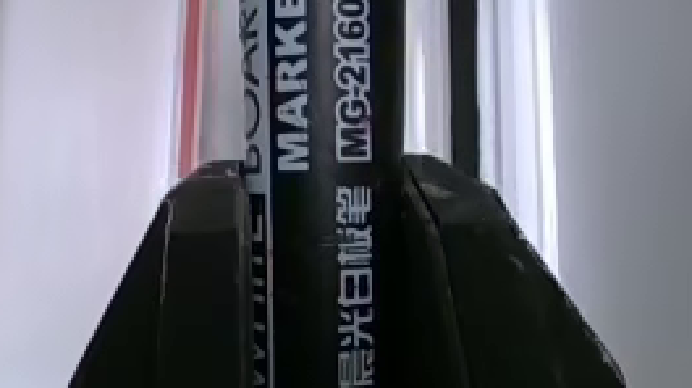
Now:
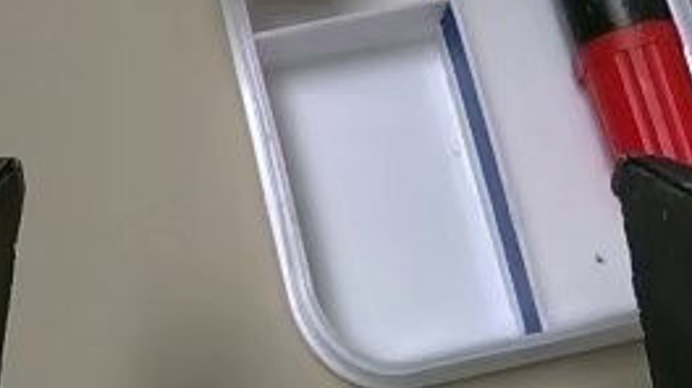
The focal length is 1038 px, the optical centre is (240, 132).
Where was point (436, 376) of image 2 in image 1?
out of view
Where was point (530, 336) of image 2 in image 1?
out of view
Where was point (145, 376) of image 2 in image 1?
out of view
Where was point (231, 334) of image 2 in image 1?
out of view
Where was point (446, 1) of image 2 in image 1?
out of view
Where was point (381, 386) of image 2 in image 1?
out of view
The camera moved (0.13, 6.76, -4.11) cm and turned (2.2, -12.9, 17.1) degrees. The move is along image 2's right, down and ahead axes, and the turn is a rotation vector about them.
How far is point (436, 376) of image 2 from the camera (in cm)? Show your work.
Match in image 1: out of view, so can't triangulate
Depth by eye ≈ 17.6 cm
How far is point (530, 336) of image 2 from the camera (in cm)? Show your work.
Match in image 1: out of view, so can't triangulate
Depth by eye ≈ 17.3 cm
